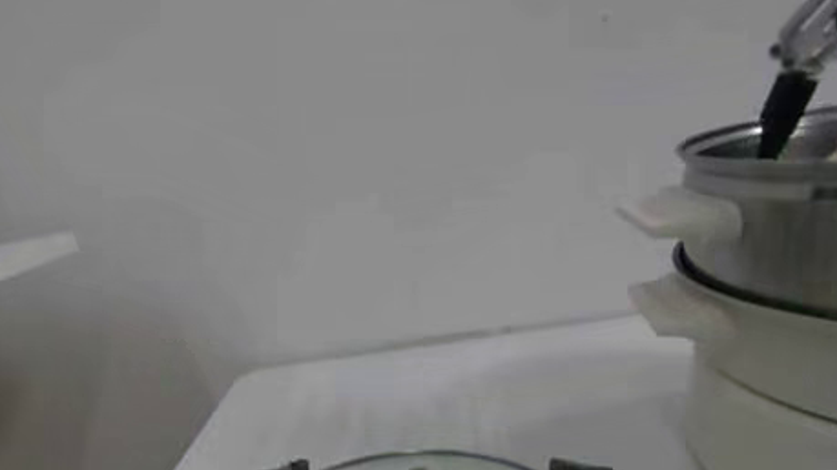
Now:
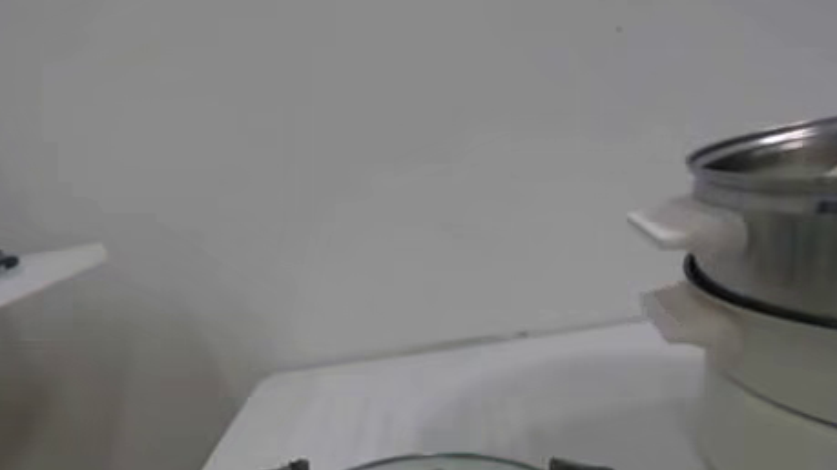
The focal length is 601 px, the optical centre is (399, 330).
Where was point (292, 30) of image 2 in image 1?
[272, 14]
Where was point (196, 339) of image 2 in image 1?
[172, 334]
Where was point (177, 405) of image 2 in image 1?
[153, 402]
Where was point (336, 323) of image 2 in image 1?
[317, 317]
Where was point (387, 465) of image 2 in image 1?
[368, 463]
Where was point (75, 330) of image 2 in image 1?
[47, 324]
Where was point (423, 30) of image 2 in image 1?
[407, 16]
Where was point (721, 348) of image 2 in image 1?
[712, 342]
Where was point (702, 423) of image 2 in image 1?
[691, 419]
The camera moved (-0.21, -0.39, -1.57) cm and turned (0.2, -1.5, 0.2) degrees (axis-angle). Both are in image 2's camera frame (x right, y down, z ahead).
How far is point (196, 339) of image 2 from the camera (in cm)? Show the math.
Same point in image 1: (172, 334)
Lens distortion: small
With the camera's turn undone = (172, 334) rotated by (-0.2, 1.5, -0.2) degrees = (190, 337)
Disparity in x = 190 - 196 = -6 px, too small to triangulate
Depth by eye: about 77.0 cm
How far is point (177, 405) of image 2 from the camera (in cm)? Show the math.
Same point in image 1: (153, 402)
Lens distortion: small
With the camera's turn undone = (153, 402) rotated by (-0.2, 1.5, -0.2) degrees = (171, 404)
Disparity in x = 171 - 177 = -6 px, too small to triangulate
Depth by eye: about 80.3 cm
